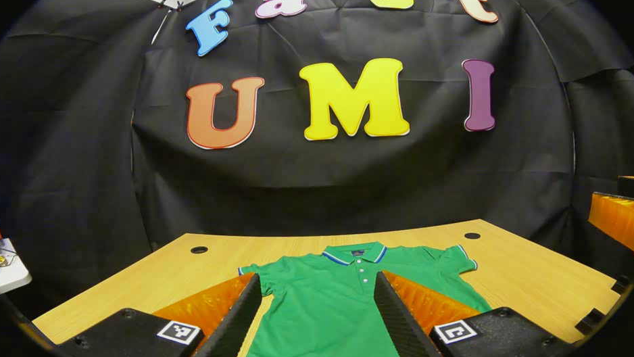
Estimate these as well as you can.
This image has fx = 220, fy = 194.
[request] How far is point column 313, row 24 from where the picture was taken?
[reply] roughly 59.3 cm
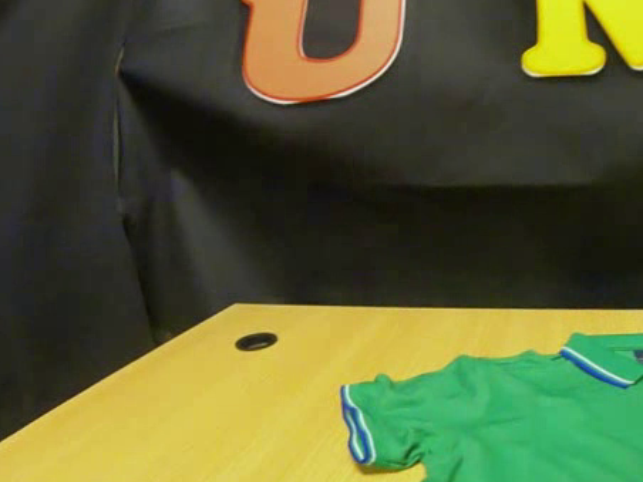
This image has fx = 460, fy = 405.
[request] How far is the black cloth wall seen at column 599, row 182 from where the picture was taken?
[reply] roughly 46.4 cm
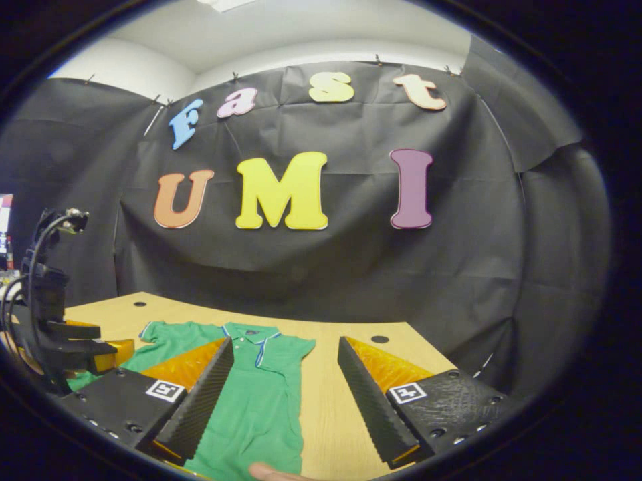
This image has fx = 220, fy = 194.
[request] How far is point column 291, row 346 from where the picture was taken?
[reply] roughly 48.0 cm
